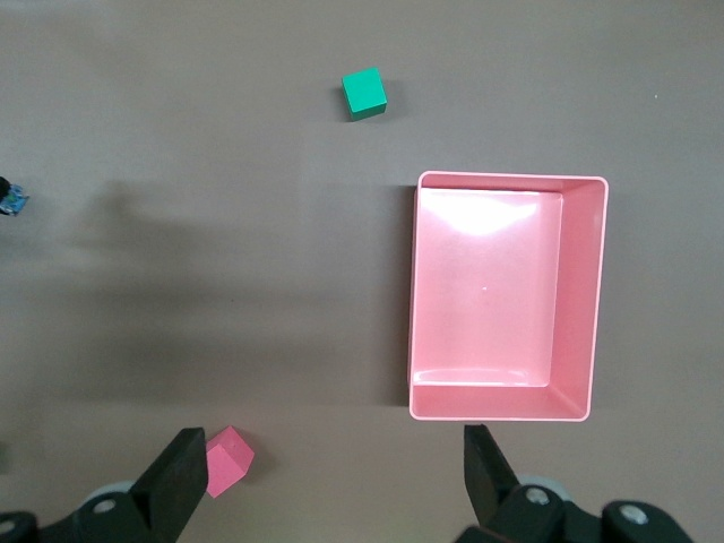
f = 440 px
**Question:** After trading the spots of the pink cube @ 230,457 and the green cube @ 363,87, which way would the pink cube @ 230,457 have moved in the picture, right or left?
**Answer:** Right.

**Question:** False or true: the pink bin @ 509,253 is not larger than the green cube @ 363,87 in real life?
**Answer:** False.

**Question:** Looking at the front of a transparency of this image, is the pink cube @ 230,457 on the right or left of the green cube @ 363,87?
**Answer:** Left.

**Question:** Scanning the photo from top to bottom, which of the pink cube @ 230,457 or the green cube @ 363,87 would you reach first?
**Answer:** The green cube.

